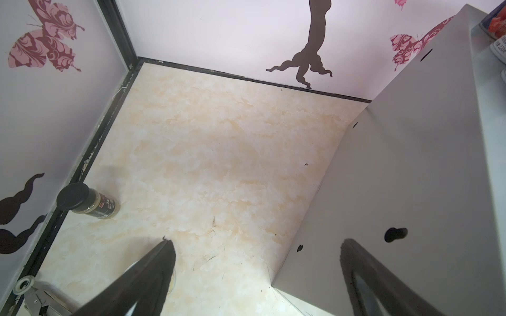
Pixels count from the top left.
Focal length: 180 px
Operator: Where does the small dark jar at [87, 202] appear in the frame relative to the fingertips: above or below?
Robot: Above.
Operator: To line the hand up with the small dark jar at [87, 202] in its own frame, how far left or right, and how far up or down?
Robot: Left by 26.9 cm, down by 11.0 cm.
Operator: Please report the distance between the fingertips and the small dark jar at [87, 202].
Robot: 33.3 cm.
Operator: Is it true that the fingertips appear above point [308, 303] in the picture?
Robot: Yes.
